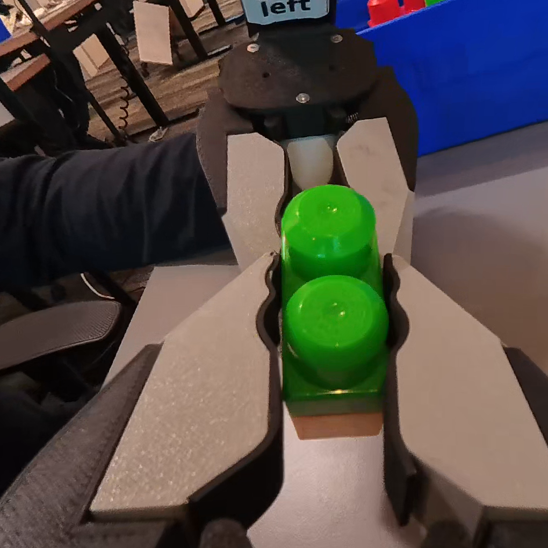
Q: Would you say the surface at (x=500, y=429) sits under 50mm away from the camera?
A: no
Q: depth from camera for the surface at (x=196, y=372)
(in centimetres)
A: Its depth is about 9cm.
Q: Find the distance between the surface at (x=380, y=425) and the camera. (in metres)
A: 0.13m or so.
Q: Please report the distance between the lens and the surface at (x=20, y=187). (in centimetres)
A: Roughly 43cm.
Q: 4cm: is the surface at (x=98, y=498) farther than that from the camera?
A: yes
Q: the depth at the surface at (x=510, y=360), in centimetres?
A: It's 8cm away.
